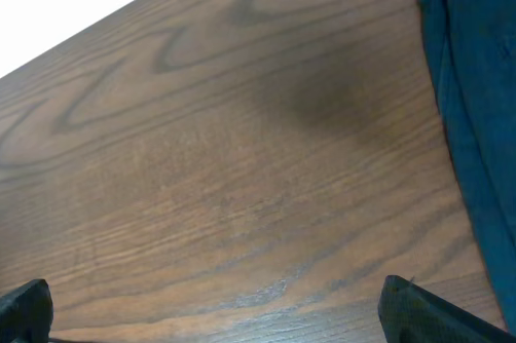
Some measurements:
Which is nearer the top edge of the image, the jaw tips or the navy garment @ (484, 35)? The navy garment @ (484, 35) is closer to the top edge than the jaw tips.
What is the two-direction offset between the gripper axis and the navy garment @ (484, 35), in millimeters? The in-plane displacement from the gripper axis to the navy garment @ (484, 35) amounts to 190 mm to the right and 70 mm up.
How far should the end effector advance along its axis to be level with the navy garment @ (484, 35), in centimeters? About 18.5 cm.
